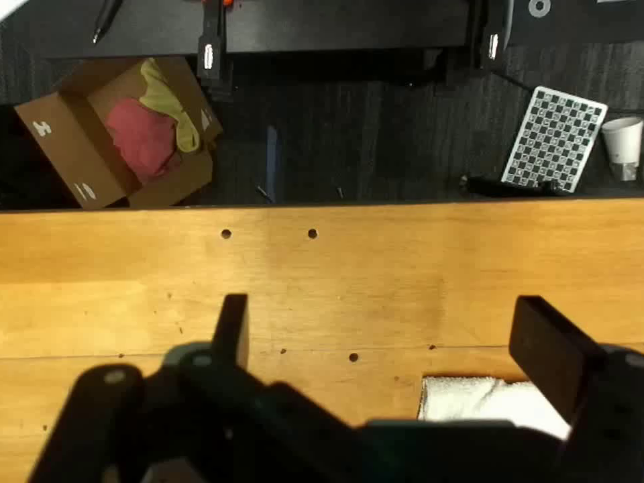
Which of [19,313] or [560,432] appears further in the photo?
[560,432]

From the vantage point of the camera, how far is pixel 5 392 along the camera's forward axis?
472 millimetres

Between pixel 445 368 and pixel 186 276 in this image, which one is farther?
pixel 445 368

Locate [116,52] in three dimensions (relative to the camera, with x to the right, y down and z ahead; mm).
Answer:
(-212, -195, 496)

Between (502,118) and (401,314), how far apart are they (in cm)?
98.2

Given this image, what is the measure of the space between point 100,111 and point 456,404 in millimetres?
1008

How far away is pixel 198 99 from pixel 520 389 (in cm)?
91.9

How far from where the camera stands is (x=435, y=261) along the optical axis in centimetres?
47.3

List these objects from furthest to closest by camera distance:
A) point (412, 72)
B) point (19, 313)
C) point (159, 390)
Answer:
point (412, 72) > point (19, 313) > point (159, 390)

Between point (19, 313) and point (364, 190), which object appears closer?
point (19, 313)

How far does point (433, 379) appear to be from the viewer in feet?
1.632

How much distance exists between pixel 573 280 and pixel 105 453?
489 millimetres

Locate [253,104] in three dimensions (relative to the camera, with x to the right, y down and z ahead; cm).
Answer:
(-17.3, -34.8, 123.9)

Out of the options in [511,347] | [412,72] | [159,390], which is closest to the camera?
[159,390]

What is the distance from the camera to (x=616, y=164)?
1.329 metres

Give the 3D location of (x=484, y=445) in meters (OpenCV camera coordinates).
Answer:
(0.030, 0.037, 0.092)

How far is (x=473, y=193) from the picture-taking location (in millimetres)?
1324

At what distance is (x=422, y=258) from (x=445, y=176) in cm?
89.8

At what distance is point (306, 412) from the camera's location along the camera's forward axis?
90 mm

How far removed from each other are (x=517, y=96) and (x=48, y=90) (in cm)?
117.3

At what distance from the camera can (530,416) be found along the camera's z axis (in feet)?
1.632

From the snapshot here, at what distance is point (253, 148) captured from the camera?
1267mm

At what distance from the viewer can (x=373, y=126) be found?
1276 mm
